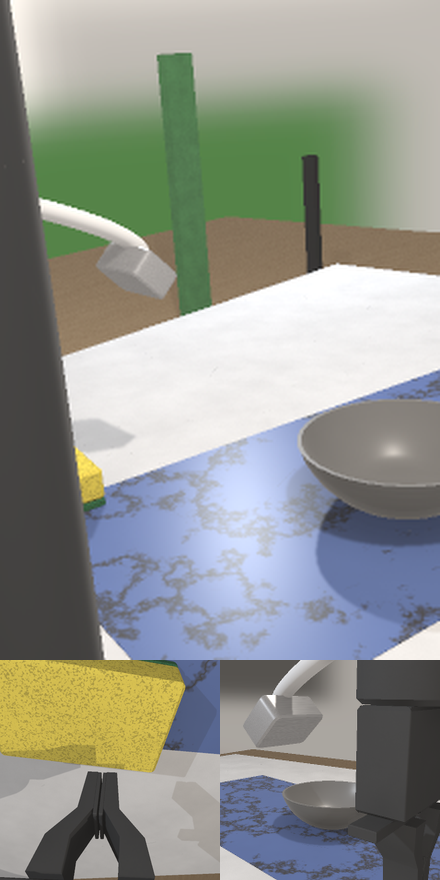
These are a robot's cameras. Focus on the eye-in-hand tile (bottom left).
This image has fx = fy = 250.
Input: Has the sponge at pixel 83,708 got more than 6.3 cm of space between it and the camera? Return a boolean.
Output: True
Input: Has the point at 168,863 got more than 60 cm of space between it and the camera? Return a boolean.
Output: False
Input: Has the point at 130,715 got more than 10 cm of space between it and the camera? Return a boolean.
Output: True
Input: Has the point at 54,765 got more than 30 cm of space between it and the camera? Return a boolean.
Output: False
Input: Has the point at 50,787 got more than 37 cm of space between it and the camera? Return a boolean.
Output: False
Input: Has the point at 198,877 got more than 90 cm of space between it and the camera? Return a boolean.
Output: True
